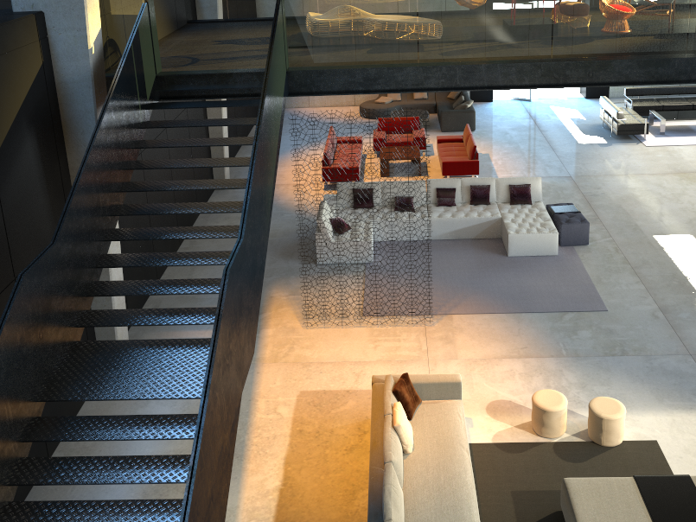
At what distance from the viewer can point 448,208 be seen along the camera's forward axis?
1406 centimetres

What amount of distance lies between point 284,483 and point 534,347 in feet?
13.0

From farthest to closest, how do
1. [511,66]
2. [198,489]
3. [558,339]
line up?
[558,339], [511,66], [198,489]

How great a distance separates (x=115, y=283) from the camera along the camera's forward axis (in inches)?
317

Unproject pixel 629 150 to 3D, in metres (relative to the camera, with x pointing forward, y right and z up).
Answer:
(17.82, 6.75, 2.60)

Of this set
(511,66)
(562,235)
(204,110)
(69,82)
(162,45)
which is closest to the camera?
(69,82)

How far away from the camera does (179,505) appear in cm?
639

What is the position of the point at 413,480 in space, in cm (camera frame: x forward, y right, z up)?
(801, 66, -214)

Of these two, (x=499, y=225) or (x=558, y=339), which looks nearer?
(x=558, y=339)

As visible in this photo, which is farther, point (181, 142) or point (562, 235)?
point (562, 235)

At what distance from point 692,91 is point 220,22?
13295 mm

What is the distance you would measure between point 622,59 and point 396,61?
662 cm

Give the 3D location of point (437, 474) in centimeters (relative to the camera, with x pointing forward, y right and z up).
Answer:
(805, 90, -210)

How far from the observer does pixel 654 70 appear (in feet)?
31.3

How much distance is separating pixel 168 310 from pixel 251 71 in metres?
3.58

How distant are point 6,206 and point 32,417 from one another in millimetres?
2319

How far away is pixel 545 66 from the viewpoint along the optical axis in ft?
31.5

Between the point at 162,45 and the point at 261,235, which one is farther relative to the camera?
the point at 162,45

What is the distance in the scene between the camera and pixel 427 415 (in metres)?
8.87

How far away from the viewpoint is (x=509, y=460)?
8741mm

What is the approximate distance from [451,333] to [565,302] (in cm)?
195

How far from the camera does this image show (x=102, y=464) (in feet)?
21.7

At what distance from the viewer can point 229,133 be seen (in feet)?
59.7
